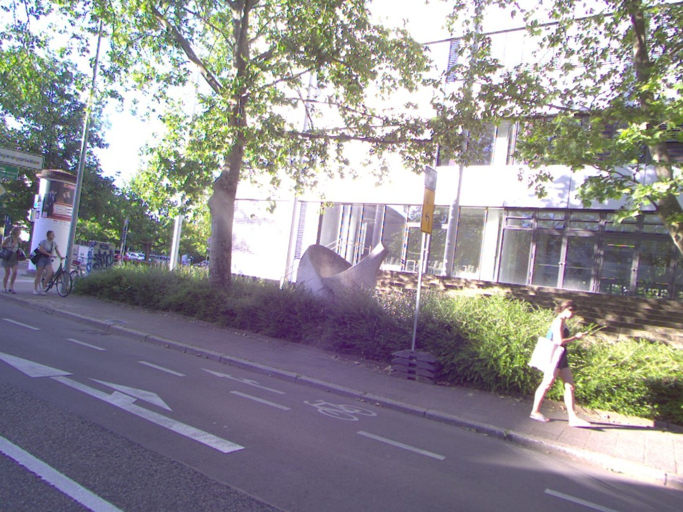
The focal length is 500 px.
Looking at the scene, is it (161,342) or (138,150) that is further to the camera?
(138,150)

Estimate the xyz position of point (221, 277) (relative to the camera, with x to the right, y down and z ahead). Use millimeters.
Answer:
(-3043, 532, 12526)

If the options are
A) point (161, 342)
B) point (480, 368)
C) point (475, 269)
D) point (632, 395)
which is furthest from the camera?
point (475, 269)

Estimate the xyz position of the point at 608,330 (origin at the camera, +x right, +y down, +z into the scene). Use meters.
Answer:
(7.16, 1.94, 13.28)

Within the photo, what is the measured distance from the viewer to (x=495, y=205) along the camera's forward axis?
2130cm

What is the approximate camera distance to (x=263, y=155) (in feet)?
49.7

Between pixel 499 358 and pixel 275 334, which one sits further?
pixel 275 334

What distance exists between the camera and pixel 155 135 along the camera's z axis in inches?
678

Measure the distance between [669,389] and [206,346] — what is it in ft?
24.8

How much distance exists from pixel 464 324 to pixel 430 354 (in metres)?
0.92

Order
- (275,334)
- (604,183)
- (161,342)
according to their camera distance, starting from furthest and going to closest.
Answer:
(275,334)
(161,342)
(604,183)

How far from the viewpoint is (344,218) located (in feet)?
91.2

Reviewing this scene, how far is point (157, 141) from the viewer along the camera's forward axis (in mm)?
16822

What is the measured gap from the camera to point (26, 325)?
9.52 metres

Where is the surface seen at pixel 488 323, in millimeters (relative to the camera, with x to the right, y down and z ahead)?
(2563, 1139, 8664)

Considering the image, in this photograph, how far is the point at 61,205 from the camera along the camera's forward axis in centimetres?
1981

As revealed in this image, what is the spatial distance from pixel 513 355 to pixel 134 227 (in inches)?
1926

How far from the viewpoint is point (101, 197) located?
4019 cm

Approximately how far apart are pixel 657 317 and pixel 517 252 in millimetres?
8749

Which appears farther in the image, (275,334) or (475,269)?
(475,269)

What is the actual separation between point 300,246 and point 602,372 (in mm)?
20374

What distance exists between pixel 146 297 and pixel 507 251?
15.3m

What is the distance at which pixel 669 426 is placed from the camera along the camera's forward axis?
6.74 meters
